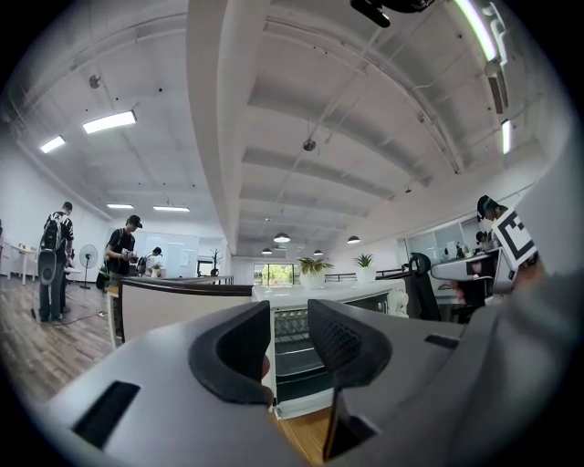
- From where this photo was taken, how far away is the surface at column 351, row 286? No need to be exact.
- 301mm
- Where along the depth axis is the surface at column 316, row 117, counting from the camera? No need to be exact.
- 1973mm
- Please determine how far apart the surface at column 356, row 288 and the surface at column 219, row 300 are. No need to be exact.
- 405mm
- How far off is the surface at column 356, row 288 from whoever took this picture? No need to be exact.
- 276mm
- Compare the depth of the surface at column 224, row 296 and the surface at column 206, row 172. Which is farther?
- The surface at column 206, row 172
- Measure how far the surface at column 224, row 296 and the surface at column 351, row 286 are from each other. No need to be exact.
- 386mm
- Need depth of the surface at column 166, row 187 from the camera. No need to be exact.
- 3447mm
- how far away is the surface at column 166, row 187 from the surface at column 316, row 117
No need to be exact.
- 4653mm
